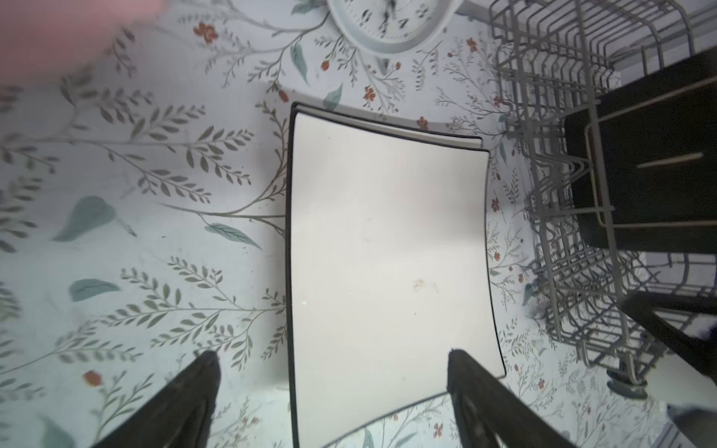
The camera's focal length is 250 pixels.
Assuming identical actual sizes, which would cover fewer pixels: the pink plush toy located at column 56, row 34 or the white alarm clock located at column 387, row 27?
the white alarm clock
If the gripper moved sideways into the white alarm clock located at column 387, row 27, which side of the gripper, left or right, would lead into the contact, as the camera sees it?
right
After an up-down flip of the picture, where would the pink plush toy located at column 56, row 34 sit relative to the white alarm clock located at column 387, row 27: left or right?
left
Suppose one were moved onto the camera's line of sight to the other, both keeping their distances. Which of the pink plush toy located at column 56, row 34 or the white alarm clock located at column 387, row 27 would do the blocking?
the pink plush toy
